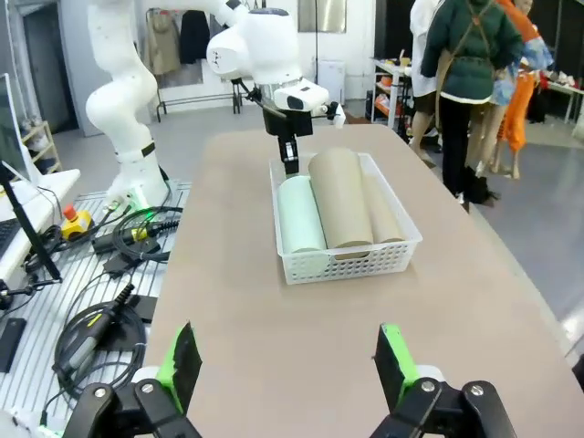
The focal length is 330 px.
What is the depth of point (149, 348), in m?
0.41
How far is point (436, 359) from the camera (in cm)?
38.2
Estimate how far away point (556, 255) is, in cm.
172.4
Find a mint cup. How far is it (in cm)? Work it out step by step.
Position in the image: (302, 215)
Edge pixels: (278, 217), (316, 211)
Apparent size = √((316 - 278)² + (217 - 211)²) = 38 px
True size ≈ 6.0 cm
Distance = focal length × true size / apparent size = 330 × 6.0 / 38 = 52.1 cm
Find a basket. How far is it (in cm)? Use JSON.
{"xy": [347, 263], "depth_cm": 47.4}
